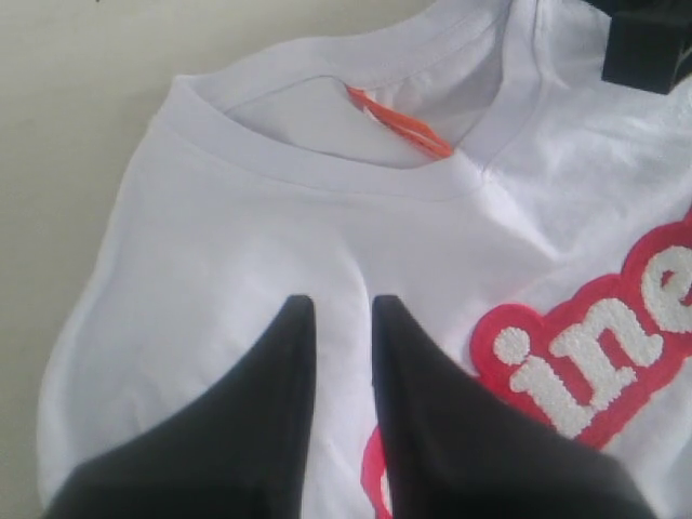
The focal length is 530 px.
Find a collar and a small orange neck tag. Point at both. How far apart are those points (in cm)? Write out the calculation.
Collar: at (314, 173), depth ≈ 22.8 cm
Small orange neck tag: at (400, 121), depth ≈ 23.7 cm
Offset across the image ≈ 4.5 cm
Depth offset = 23.7 − 22.8 = 0.9 cm
Total distance = √(offset across the image² + depth offset²) = √(4.5² + 0.9²) = 4.6 cm
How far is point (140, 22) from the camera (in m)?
0.230
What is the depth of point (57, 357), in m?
0.209
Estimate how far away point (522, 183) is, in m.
0.253
